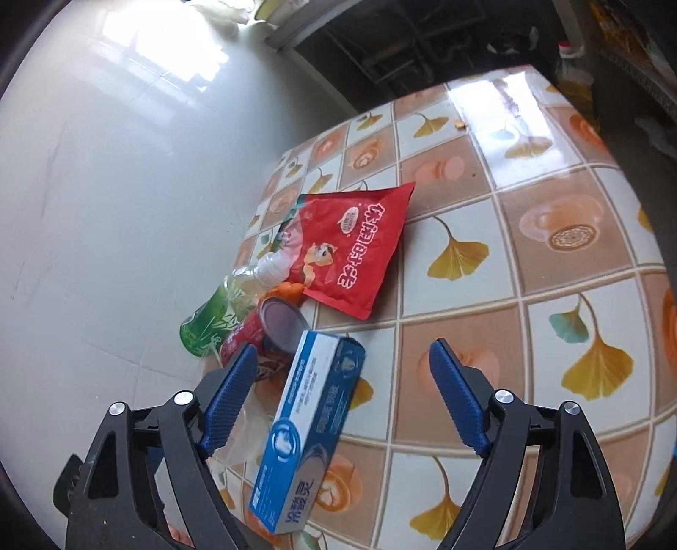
Input: Work out how far the green-labelled plastic bottle near (x=216, y=317) is from the camera's viewpoint. [cm] A rough figure will do. Return JSON.
Output: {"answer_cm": 30}
Input: Depth of the red snack bag near (x=350, y=245) from the viewer? [cm] A rough figure will do. Return JSON.
Output: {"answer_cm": 26}
Input: Nearer to camera: the surface at (x=534, y=304), or the blue toothpaste box near (x=305, y=427)? Return JSON.
Output: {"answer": "surface at (x=534, y=304)"}
Input: Guess how far the surface at (x=325, y=313) is from the lens. [cm] A rough figure will do. Return JSON.
Output: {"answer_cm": 26}
Input: In this picture, how far from the camera is the surface at (x=524, y=228)? [cm] A rough figure will do. Return JSON.
Output: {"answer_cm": 16}
Input: Which is closest to the camera between the surface at (x=370, y=306) and the surface at (x=295, y=136)? Return JSON.
Output: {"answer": "surface at (x=370, y=306)"}
Input: For the log: distance between the blue toothpaste box near (x=305, y=427) and the red snack bag near (x=350, y=245)? [cm] A rough figure will do. Return JSON.
Output: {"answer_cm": 17}
